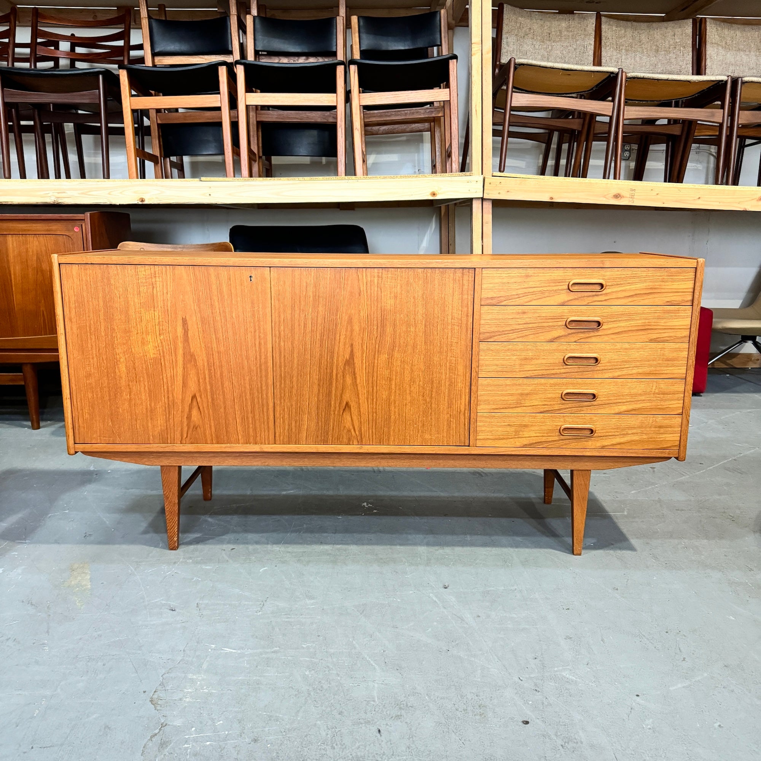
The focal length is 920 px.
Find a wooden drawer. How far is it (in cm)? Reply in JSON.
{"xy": [589, 287], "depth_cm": 231.0}
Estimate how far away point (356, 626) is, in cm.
217.9
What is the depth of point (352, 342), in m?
2.36
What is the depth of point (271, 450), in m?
2.42
